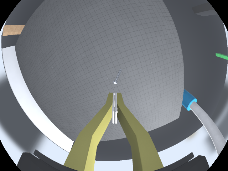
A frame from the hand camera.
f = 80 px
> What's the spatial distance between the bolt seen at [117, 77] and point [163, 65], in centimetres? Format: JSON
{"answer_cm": 16.7}
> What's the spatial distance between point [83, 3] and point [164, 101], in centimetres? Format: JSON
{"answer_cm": 50.2}
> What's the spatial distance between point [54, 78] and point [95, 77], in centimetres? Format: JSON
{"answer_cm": 19.0}
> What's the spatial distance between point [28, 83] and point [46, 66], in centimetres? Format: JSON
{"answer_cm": 26.4}
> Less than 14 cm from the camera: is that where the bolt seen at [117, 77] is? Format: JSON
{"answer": false}
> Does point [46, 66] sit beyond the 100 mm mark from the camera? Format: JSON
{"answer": true}
